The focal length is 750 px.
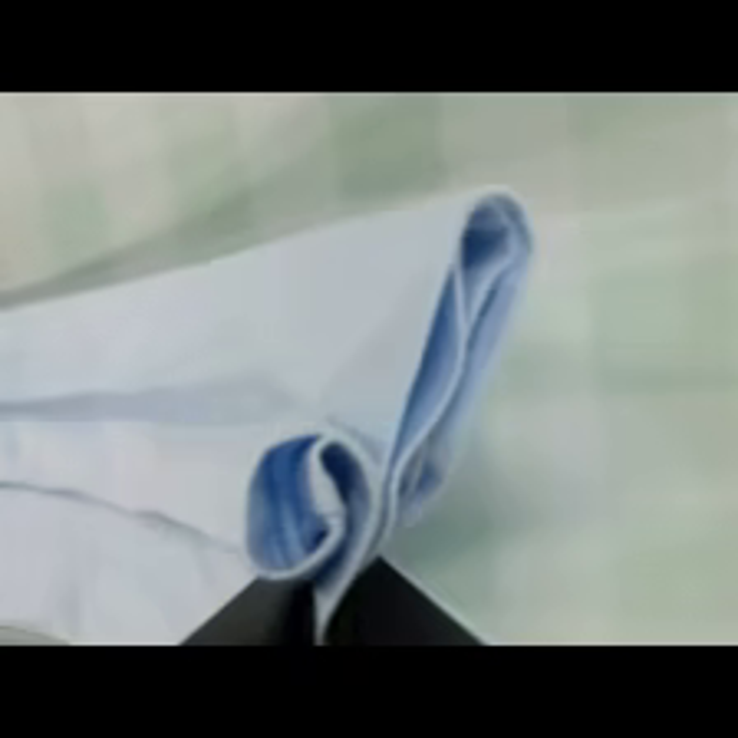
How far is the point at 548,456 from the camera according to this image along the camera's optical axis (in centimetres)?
25.3

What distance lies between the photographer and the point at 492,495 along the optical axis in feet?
0.876

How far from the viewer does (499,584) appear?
274 millimetres

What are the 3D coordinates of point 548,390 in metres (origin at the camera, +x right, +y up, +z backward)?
(0.075, 0.006, -0.248)

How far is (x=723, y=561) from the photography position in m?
0.234

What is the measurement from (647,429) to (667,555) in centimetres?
4.2

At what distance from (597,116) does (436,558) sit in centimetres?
15.9

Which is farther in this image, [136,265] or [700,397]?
[136,265]

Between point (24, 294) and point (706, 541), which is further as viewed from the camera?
point (24, 294)

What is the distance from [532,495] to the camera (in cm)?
25.9

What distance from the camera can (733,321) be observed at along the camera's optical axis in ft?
0.705

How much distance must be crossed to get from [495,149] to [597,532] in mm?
129

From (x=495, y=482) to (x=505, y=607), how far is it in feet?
0.157

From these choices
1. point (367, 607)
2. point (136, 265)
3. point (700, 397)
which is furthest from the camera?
point (136, 265)

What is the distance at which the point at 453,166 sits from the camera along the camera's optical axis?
247 mm

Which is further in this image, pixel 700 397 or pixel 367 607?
pixel 700 397

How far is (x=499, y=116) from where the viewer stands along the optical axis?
236 mm

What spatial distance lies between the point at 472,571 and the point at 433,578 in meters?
0.017

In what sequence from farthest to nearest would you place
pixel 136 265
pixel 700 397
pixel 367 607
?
1. pixel 136 265
2. pixel 700 397
3. pixel 367 607

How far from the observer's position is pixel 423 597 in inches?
6.01

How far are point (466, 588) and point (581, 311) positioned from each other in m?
0.111

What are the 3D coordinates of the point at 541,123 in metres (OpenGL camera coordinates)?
(0.067, 0.087, -0.230)

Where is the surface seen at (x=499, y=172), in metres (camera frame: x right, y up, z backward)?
(0.057, 0.075, -0.240)
